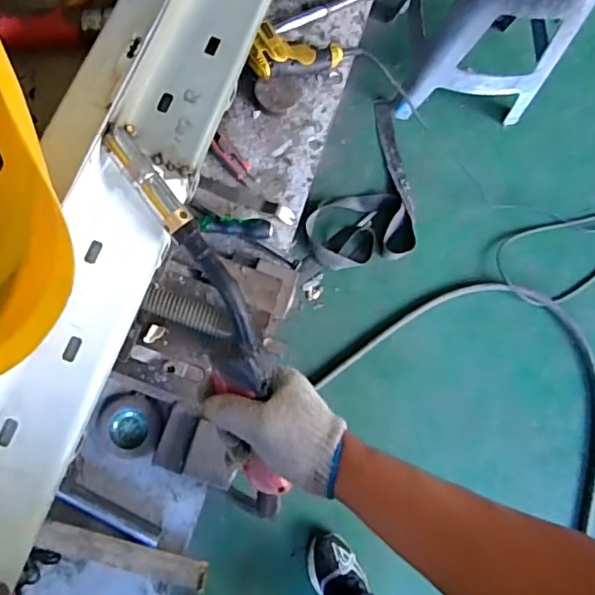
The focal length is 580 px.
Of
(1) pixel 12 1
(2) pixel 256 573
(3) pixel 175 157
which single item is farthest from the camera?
(2) pixel 256 573

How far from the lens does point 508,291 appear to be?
158.4cm

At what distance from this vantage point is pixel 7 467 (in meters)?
0.413

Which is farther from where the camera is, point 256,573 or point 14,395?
point 256,573

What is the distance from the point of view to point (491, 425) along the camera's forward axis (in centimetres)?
154.8

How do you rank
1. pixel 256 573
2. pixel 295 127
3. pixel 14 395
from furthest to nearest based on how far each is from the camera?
pixel 256 573
pixel 295 127
pixel 14 395

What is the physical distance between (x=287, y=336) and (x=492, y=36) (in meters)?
1.184

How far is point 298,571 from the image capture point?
135.3 centimetres

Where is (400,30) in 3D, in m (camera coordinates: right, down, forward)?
(0.288, -0.779, 1.682)

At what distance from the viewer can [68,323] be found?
1.446 ft

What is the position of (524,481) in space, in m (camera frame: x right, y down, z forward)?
(0.527, 0.430, 1.538)

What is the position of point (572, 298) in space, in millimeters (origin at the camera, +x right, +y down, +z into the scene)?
(695, -9, 1638)

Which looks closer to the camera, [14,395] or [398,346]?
[14,395]

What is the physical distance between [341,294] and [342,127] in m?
0.480

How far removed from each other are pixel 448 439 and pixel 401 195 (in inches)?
24.87

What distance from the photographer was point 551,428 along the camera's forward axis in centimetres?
157.7

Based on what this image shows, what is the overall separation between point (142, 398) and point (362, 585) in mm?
738

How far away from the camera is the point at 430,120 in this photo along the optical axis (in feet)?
5.456

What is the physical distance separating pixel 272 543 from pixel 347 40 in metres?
1.082

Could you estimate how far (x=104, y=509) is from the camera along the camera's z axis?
83.1 centimetres

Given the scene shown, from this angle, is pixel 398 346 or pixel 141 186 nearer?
pixel 141 186

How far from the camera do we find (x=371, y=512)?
49.4cm

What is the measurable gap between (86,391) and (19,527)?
0.105 meters
